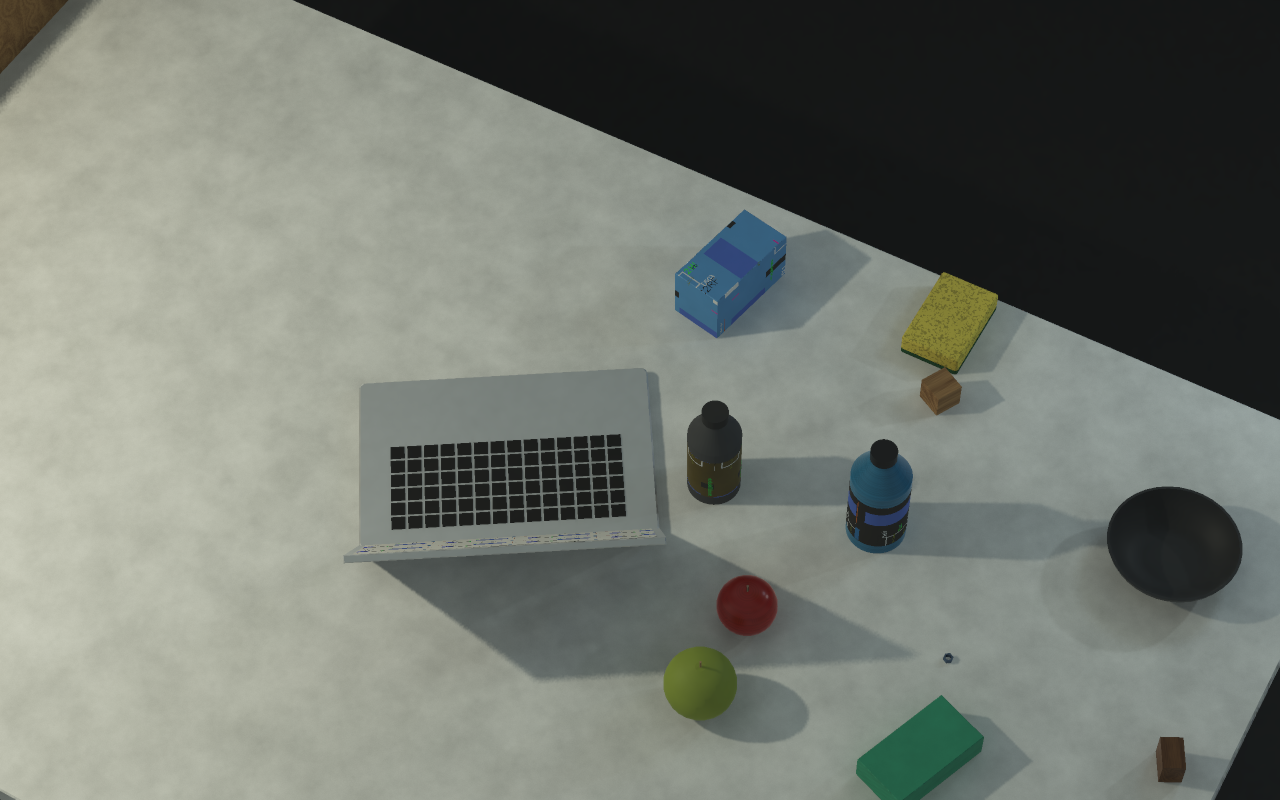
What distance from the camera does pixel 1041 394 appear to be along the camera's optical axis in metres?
3.125

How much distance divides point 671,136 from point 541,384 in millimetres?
1136

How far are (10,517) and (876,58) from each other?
69.64 inches

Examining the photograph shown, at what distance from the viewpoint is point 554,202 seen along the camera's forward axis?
10.819 feet

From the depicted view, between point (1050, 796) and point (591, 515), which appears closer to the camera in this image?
point (1050, 796)

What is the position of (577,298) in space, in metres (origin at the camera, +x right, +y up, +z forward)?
(-0.075, 0.121, 3.213)

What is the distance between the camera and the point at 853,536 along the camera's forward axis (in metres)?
2.999

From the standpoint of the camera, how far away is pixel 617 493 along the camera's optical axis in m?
3.038

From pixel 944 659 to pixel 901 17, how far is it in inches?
65.38

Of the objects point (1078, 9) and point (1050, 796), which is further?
point (1078, 9)

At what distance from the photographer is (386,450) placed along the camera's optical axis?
121.13 inches

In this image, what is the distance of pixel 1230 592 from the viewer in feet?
9.743

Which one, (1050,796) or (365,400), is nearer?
(1050,796)

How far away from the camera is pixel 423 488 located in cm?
304.6

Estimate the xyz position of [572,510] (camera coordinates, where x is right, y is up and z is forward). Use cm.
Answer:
(-7.6, -12.4, 302.6)

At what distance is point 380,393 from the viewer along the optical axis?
10.244ft

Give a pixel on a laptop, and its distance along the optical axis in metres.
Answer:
(506, 465), 3.063 metres

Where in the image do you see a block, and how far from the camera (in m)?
[1170, 759], 2.817 m

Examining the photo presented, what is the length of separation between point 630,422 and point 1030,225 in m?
1.183
